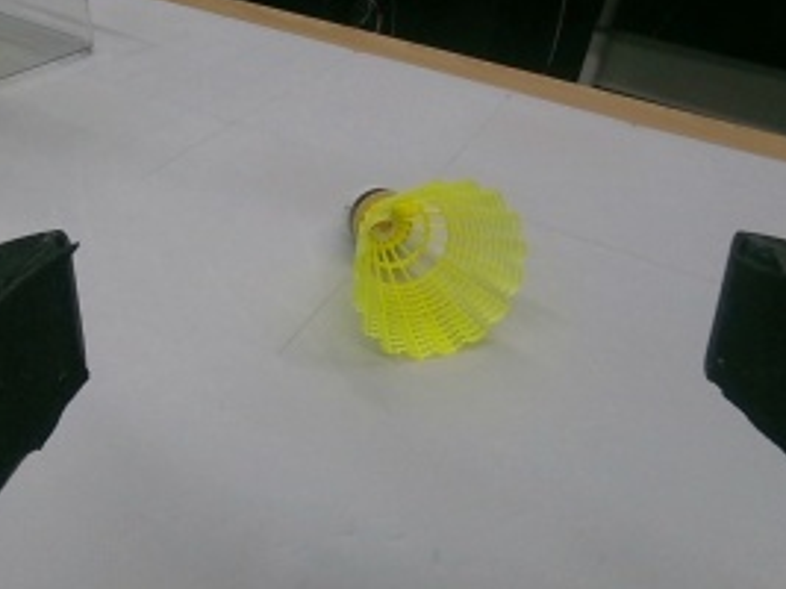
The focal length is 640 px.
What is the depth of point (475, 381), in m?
0.220
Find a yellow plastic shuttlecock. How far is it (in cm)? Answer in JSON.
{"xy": [440, 231], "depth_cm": 25.5}
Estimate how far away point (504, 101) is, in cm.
41.5
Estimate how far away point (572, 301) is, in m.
0.259
